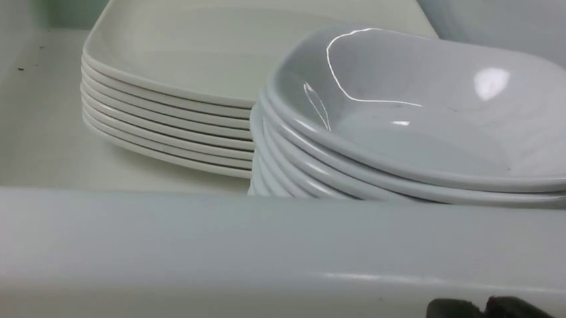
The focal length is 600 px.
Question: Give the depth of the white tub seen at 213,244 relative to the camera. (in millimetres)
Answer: 130 millimetres

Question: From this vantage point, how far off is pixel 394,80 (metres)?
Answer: 0.284 metres

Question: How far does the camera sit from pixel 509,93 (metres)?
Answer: 0.272 metres

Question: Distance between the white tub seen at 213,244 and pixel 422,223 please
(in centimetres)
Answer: 5.0 centimetres

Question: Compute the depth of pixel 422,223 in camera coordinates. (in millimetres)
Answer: 144 millimetres

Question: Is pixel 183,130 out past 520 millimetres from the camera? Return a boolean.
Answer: False

